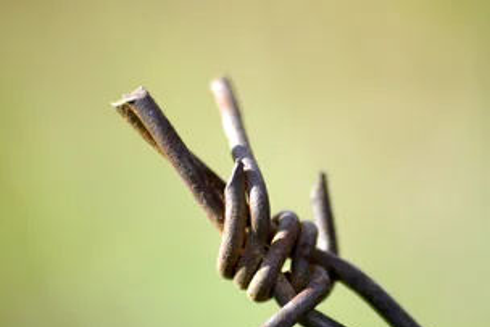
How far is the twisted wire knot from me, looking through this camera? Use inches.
About 4.7 in.
